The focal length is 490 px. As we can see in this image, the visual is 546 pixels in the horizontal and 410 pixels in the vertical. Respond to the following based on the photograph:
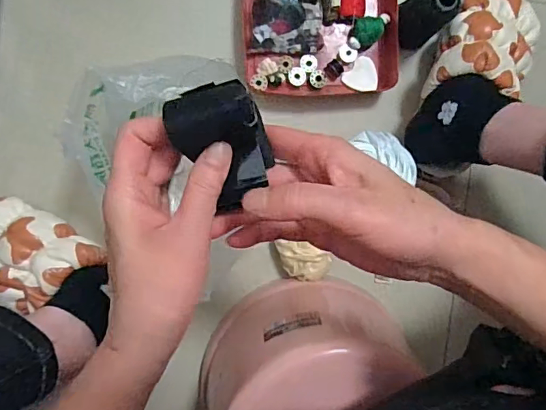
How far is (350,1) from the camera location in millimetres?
553

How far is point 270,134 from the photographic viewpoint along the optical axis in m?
0.28

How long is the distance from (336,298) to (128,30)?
405 mm

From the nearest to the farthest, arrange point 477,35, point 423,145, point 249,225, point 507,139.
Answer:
point 249,225 → point 507,139 → point 477,35 → point 423,145

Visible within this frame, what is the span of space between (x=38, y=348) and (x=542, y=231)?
0.59m

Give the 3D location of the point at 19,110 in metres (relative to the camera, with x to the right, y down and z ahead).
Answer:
(-0.284, -0.106, 0.546)

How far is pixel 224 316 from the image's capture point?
0.59 m

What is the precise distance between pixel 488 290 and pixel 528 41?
1.349ft

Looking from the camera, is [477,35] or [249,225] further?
[477,35]

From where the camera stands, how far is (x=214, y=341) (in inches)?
22.74

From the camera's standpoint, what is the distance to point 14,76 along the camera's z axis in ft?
1.79

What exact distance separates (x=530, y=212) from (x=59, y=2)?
2.060 ft

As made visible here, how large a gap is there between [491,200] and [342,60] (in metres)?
0.26

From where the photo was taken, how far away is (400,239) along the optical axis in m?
0.23

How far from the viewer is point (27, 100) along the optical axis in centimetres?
54.7

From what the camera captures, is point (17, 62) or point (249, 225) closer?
point (249, 225)

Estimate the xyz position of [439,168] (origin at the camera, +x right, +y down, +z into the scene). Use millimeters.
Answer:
(192, -43, 562)

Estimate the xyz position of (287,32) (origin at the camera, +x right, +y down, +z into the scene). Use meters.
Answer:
(0.016, -0.196, 0.546)

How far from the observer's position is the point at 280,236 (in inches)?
11.73

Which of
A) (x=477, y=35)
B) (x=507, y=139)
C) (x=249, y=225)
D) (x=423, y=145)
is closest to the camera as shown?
(x=249, y=225)

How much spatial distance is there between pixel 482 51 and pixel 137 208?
398 millimetres

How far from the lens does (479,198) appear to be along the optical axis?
622mm

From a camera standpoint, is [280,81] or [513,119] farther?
[280,81]
